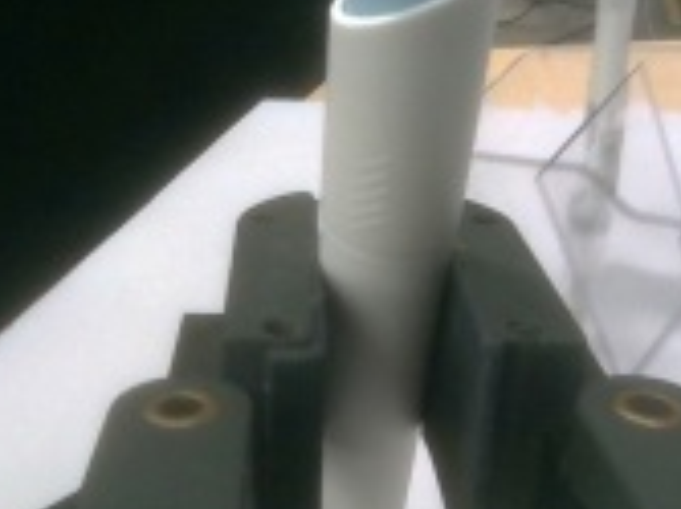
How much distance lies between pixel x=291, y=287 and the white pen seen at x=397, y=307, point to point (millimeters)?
10 mm

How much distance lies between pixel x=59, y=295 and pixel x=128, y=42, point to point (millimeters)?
869 mm

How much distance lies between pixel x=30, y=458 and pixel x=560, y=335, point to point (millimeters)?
403 mm

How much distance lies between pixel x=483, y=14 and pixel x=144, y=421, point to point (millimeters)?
42 mm

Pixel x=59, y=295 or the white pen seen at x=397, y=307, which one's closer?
the white pen seen at x=397, y=307

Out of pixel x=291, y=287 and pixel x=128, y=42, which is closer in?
pixel x=291, y=287

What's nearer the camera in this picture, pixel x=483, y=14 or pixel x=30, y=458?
pixel x=483, y=14

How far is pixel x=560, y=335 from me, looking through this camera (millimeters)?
76 mm

